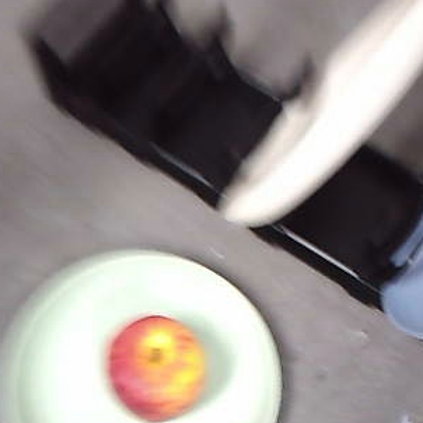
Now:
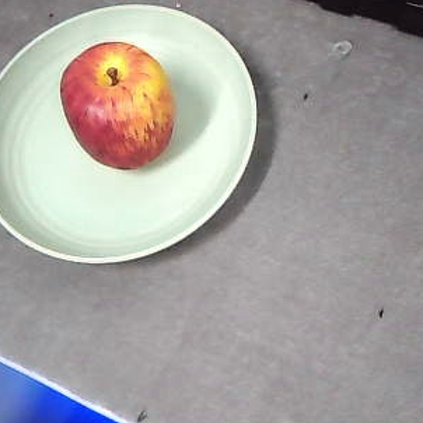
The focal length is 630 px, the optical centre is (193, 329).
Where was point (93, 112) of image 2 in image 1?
[137, 389]
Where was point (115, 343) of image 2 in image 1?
out of view
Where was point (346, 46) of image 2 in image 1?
[363, 337]
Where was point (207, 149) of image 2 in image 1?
[227, 411]
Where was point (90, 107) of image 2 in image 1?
[135, 383]
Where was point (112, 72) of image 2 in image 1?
[156, 351]
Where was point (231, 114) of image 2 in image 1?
[254, 384]
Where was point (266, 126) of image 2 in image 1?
[282, 398]
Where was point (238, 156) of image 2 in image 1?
out of view
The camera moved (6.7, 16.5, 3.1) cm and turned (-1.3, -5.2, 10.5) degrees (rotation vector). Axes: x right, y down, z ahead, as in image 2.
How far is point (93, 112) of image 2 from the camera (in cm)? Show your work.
Same point in image 1: (137, 389)
Lens distortion: small
Corrected for the turn = (137, 389) rotated by (1.3, 5.2, -10.5) degrees = (205, 378)
Disparity in y = 378 - 112 = 266 px
Pixels from centre = 378 - 329 = 49 px
Depth = (focal length * move down - pixels from centre * move ahead) / disparity = (630 * 16.5 - 49 * 3.1) / 266 = (10395 - 151.9) / 266 = 10243.1 / 266 = 38.5 cm
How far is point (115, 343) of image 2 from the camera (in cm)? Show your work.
Same point in image 1: out of view, so can't triangulate
Estimated depth ~ 41.1 cm
